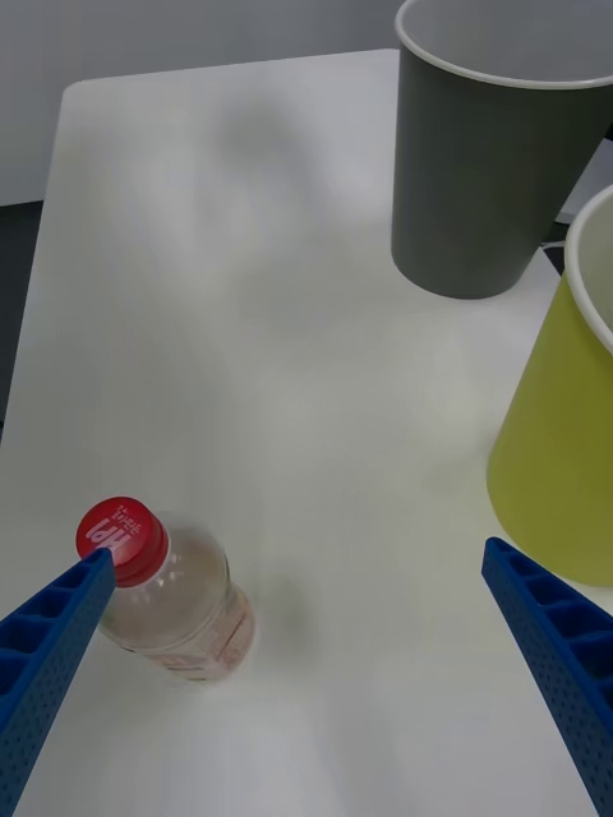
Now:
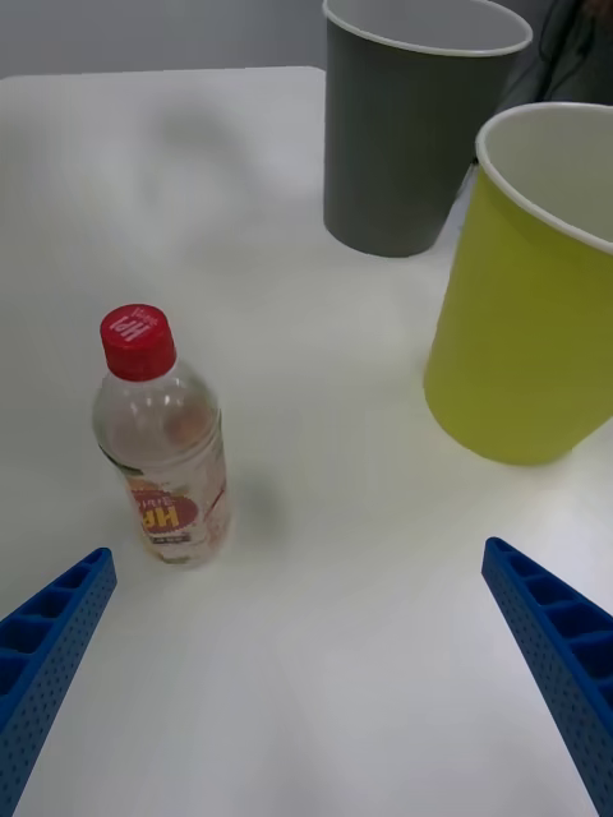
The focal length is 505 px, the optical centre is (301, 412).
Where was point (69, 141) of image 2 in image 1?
[132, 157]
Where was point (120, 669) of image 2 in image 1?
[127, 796]
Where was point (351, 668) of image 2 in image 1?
out of view
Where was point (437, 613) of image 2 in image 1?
[475, 771]
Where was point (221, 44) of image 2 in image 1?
[306, 14]
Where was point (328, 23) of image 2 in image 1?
[401, 46]
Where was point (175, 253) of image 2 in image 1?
[227, 293]
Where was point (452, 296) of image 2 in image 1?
[525, 402]
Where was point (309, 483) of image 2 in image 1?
[345, 588]
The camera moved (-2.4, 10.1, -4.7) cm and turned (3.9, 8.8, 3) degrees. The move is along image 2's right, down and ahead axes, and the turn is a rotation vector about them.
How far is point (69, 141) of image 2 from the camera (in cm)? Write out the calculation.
Match in image 1: (132, 157)
Lens distortion: small
Without the rotation = (132, 157) rotated by (-3.9, -8.8, -3) degrees = (34, 195)
Disparity in y = 195 - 141 = 54 px
Pixels from centre = 195 - 412 = -217 px
Depth = (focal length * move down - pixels from centre * move ahead) / disparity = (505 * 10.1 - (-217) * (-4.7)) / 54 = (5100.5 - 1019.9) / 54 = 4080.6 / 54 = 75.6 cm
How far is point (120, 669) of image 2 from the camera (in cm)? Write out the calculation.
Match in image 1: (127, 796)
Lens distortion: too large to triangulate
Estimated depth: about 32.2 cm
